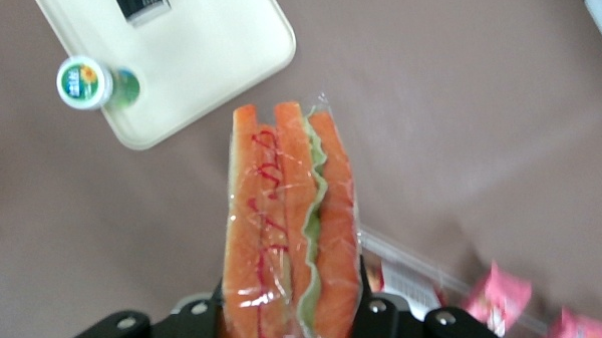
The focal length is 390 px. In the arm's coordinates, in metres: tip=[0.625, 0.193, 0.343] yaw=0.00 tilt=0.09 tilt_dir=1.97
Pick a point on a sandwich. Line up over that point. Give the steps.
Sandwich: at (289, 239)
Where the gripper would land: (301, 271)
Gap right in the picture ≈ 0.000 m
Gap up in the picture ≈ 0.023 m
Picture right, in the arm's axes = (cos(yaw), sin(yaw)) = (cos(0.00), sin(0.00)) = (1.000, 0.000)
Picture up, in the arm's axes = (-sin(yaw), cos(yaw)) = (0.000, 1.000)
Move = gap right × picture right + gap up × picture up = 0.000 × (1.000, 0.000) + 0.023 × (0.000, 1.000) = (0.000, 0.023) m
Target = tip + move = (0.625, 0.193) + (0.000, 0.023) = (0.625, 0.216) m
Length of the move = √(0.000² + 0.023²) = 0.023 m
Lined up already (within 0.02 m)? 0.023 ≥ 0.02, so no
